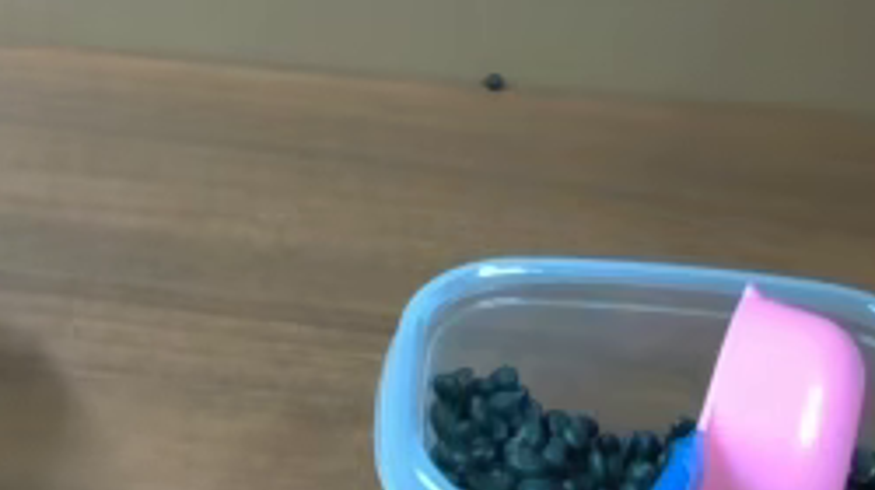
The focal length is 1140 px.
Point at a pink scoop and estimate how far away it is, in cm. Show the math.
Location: (778, 425)
Opposite edges: (706, 412), (853, 444)
Apparent size = sqrt((853 - 706)^2 + (444 - 412)^2) = 150 px
True size: about 3.6 cm
Depth = focal length * true size / apparent size = 1140 * 3.6 / 150 = 27.4 cm
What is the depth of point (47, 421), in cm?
37.0
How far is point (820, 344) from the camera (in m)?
0.288
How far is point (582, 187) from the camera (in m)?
0.536
